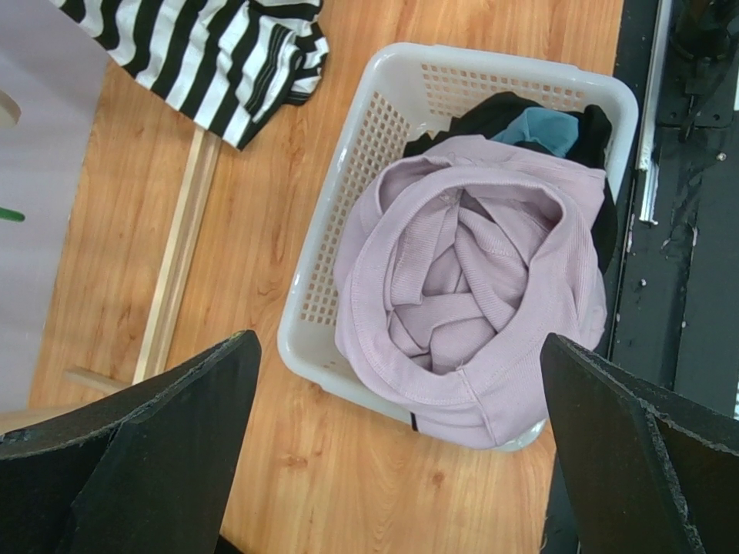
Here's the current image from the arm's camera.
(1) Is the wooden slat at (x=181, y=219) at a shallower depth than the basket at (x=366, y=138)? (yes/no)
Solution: no
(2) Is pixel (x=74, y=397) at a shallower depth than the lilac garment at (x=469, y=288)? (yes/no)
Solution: no
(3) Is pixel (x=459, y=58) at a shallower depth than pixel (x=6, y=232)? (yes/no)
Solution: yes
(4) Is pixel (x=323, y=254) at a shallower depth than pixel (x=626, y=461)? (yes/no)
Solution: no
